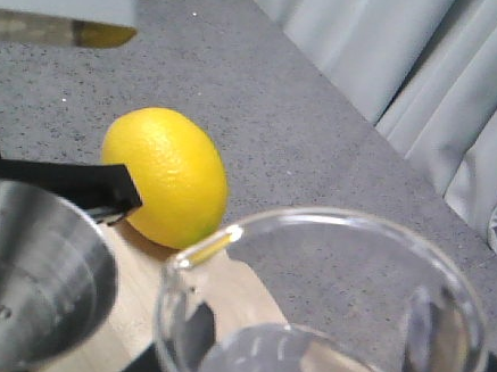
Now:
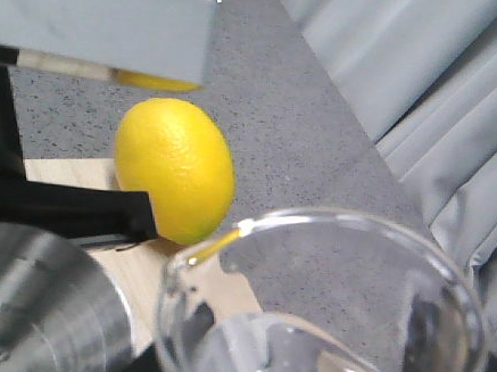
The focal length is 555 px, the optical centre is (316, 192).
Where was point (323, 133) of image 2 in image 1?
[319, 123]
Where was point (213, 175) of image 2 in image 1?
[201, 175]
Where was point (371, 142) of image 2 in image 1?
[370, 125]
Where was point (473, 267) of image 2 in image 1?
[494, 229]
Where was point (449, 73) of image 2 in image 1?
[435, 40]
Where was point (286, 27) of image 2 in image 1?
[266, 28]
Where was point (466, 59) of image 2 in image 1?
[449, 23]
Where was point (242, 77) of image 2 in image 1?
[229, 83]
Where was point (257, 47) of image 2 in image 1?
[240, 51]
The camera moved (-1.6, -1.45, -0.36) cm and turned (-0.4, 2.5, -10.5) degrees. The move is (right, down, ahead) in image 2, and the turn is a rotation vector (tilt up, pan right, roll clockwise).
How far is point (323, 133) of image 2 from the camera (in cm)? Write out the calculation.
Match in image 1: (319, 123)
Lens distortion: small
With the camera's turn undone = (319, 123) rotated by (0.4, -2.5, 10.5) degrees = (308, 119)
Disparity in x = 308 - 323 = -15 px
Pixels from centre = 308 - 316 = -8 px
Depth = (focal length * move right - pixels from centre * move ahead) / disparity = (555 * (-1.6) - (-8) * (-0.36)) / (-15) = (-888 - 2.88) / (-15) = -890.88 / (-15) = 59.4 cm
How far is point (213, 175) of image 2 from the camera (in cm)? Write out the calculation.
Match in image 1: (201, 175)
Lens distortion: small
With the camera's turn undone = (201, 175) rotated by (0.4, -2.5, 10.5) degrees = (181, 148)
Disparity in x = 181 - 213 = -32 px
Pixels from centre = 181 - 316 = -135 px
Depth = (focal length * move right - pixels from centre * move ahead) / disparity = (555 * (-1.6) - (-135) * (-0.36)) / (-32) = (-888 - 48.6) / (-32) = -936.6 / (-32) = 29.3 cm
